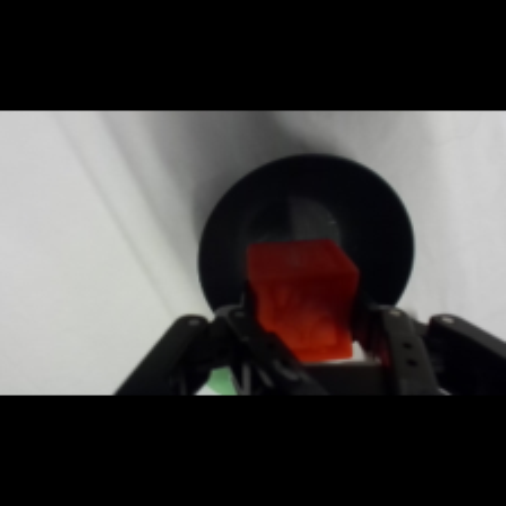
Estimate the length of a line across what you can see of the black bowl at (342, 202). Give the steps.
Real size: about 16.4 cm
Edges: (203, 234), (411, 228)
Size in the image = sqrt((411 - 203)^2 + (234 - 228)^2) = 208 px
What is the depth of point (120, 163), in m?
0.255
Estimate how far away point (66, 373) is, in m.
0.331
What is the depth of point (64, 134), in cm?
24.6
